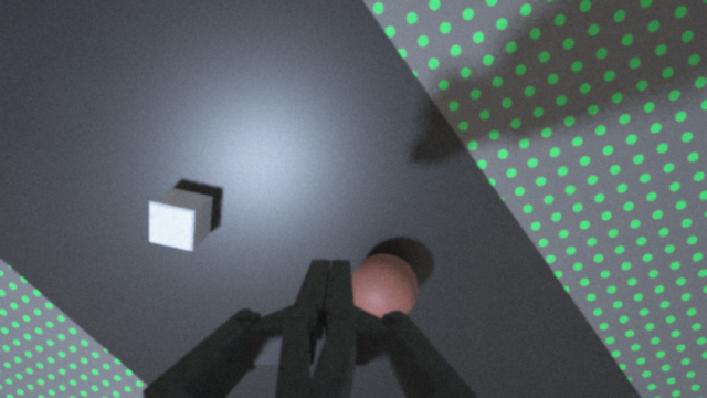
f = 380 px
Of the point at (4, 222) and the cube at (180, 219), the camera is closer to the cube at (180, 219).
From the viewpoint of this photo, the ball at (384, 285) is 0.223 m away.
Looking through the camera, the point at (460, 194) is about 0.240 m away.
